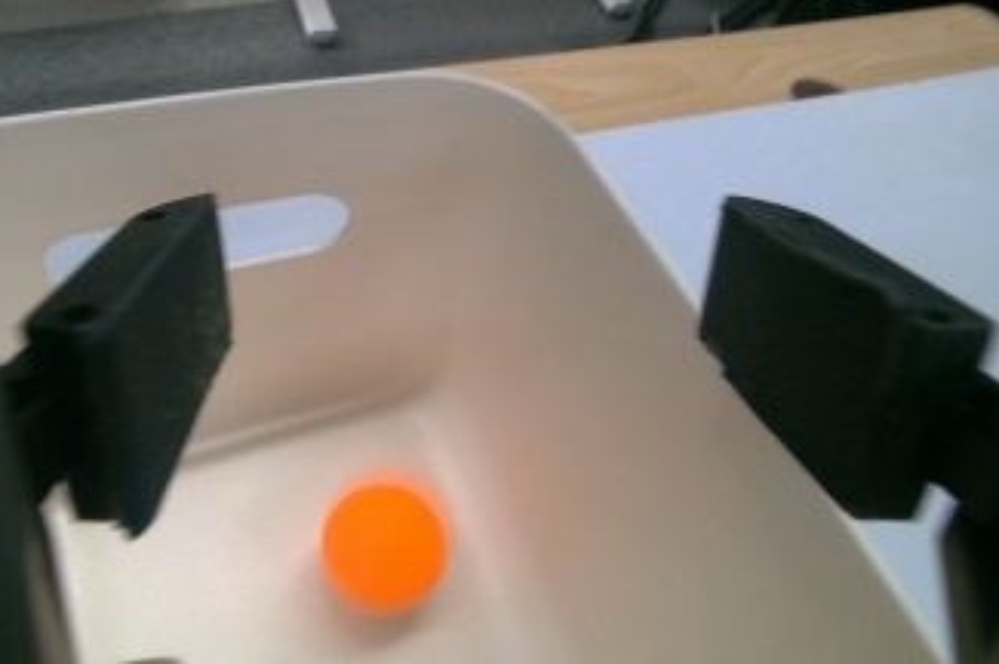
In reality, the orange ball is 4.1 cm wide.
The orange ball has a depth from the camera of 22.3 cm.
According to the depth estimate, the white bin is 24.3 cm from the camera.
